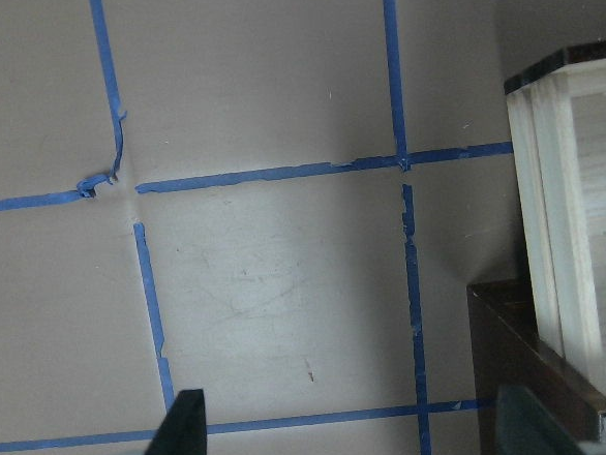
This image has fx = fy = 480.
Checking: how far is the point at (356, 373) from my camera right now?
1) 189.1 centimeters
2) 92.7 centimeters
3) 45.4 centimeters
3
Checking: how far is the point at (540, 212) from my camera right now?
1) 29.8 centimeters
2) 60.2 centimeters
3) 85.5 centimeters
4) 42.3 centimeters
1
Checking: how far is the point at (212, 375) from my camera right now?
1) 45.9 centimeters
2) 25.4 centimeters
1
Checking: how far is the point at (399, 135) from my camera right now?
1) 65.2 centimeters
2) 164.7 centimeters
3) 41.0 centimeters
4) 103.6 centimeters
3
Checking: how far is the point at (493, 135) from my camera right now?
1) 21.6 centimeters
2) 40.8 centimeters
2
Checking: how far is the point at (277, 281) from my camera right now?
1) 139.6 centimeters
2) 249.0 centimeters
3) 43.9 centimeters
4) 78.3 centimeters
3
